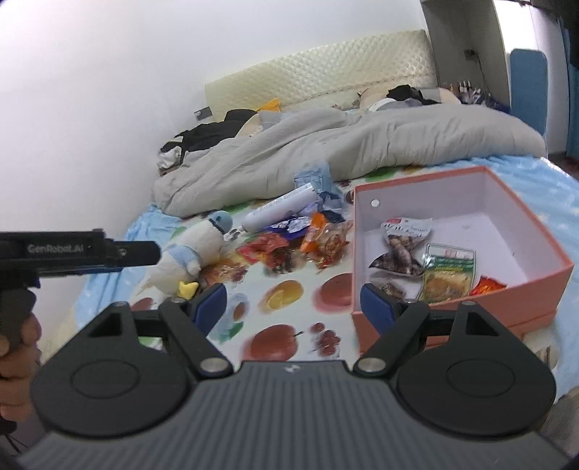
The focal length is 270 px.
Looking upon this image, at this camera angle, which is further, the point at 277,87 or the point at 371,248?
the point at 277,87

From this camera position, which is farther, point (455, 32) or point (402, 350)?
point (455, 32)

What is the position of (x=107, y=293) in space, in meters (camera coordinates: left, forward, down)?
(0.594, 0.682, 0.221)

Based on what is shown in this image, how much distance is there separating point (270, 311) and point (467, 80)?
222.5 centimetres

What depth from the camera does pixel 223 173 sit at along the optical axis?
92.7cm

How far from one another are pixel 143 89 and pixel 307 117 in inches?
68.39

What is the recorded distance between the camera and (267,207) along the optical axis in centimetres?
72.7

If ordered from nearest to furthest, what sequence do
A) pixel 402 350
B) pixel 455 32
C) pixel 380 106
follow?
pixel 402 350
pixel 380 106
pixel 455 32

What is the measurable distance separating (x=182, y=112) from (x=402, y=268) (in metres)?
2.38

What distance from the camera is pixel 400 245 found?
1.519ft

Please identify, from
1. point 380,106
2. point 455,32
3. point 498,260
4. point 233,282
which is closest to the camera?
point 498,260

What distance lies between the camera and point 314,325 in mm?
432

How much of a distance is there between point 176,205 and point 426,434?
1.10 m

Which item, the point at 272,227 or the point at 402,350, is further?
the point at 272,227

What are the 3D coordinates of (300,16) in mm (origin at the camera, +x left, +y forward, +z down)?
(-42, 1622, -1605)

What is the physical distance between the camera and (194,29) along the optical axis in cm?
173.9

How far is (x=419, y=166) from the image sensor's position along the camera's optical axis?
80.5cm

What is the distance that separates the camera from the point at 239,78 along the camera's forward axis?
1.87 metres

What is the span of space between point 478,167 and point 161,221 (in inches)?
43.81

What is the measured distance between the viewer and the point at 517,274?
348 mm

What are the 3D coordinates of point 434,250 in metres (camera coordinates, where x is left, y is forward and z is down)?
(-0.263, 0.458, 0.051)

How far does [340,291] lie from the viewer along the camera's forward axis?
485mm

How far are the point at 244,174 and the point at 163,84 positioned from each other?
6.214 feet
